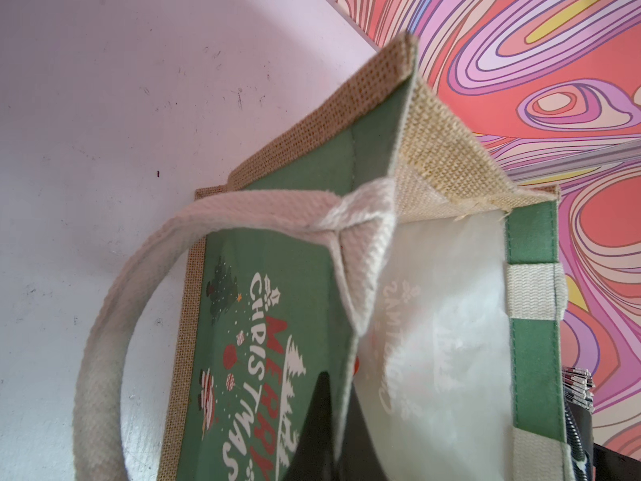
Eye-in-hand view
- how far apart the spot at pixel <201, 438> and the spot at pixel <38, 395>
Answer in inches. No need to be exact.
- 5 inches.
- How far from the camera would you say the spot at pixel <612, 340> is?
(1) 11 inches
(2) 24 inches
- (2)
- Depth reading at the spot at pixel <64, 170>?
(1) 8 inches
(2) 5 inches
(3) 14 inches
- (1)
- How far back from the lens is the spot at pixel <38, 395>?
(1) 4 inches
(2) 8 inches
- (2)
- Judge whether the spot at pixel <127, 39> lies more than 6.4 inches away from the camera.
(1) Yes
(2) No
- (1)
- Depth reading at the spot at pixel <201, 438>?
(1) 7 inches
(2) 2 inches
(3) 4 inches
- (1)
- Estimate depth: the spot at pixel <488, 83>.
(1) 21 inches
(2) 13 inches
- (1)
